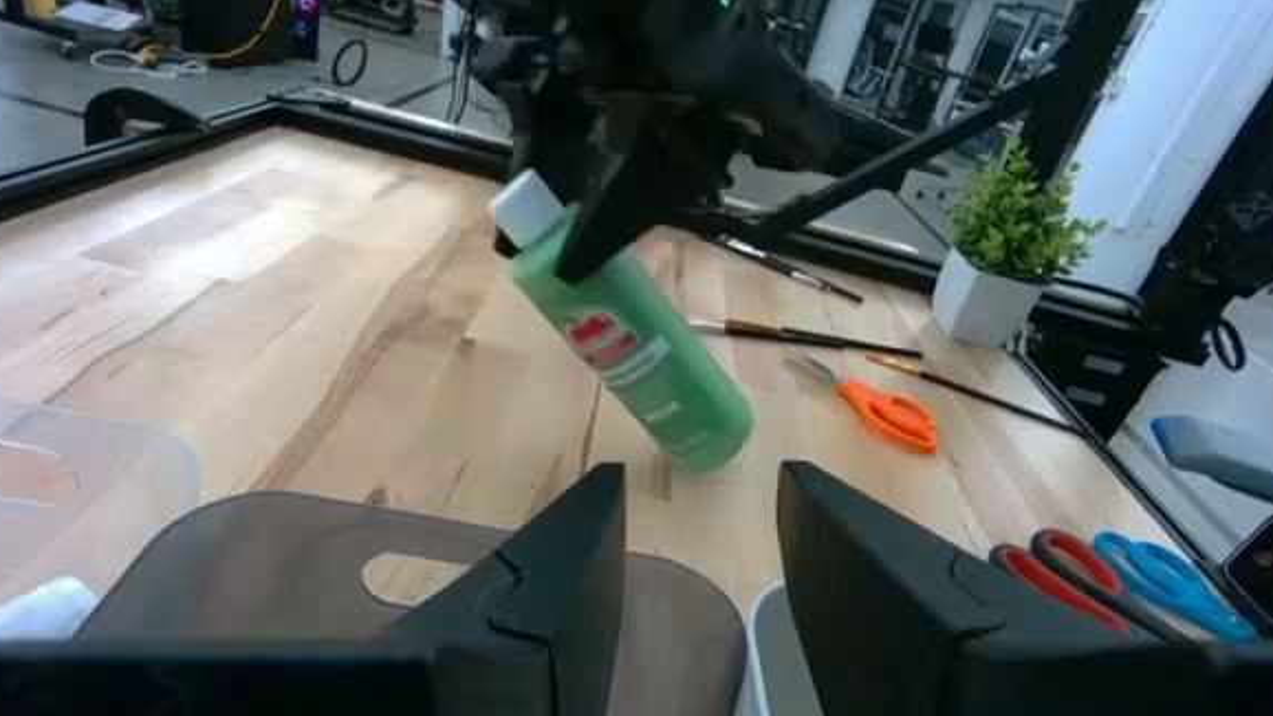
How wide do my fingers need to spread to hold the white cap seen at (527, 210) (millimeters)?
26 millimetres
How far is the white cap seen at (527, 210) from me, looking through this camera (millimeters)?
291 millimetres
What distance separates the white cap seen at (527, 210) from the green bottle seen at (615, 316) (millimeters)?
57 millimetres
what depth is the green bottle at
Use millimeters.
303 millimetres
